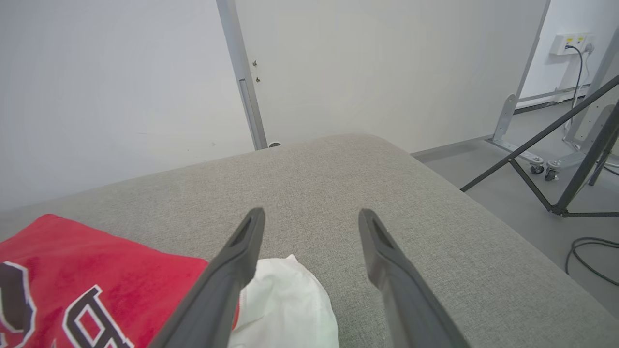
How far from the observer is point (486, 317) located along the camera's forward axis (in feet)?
0.59

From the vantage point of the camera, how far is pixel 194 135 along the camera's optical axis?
59.6 cm

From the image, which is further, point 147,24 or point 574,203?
point 574,203

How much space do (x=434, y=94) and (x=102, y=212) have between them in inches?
35.71

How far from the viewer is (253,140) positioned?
649 mm

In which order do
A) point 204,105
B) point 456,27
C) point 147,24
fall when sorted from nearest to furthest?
point 147,24
point 204,105
point 456,27

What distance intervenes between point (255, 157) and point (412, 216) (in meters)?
0.27

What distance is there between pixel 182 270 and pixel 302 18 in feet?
2.01

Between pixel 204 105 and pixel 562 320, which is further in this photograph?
pixel 204 105

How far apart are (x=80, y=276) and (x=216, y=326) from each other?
18.2 centimetres

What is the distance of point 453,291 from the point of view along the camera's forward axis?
0.20 m

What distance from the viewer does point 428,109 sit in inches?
32.75

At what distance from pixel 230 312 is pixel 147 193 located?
0.35 meters

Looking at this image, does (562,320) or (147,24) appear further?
(147,24)

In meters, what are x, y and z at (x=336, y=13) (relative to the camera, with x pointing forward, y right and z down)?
(0.598, 0.069, -0.403)

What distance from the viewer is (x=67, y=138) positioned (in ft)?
1.70

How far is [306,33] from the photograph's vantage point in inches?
23.78

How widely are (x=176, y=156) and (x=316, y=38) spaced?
47.1 cm

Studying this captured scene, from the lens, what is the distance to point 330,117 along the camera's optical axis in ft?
2.46

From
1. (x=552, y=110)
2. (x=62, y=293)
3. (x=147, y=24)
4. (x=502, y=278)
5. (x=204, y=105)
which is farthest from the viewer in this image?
(x=552, y=110)

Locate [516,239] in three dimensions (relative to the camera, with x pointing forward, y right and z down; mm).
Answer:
(238, 209, 66)

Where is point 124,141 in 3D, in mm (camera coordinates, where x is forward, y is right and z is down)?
(555, -433, -77)

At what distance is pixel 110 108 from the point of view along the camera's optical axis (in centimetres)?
51.1
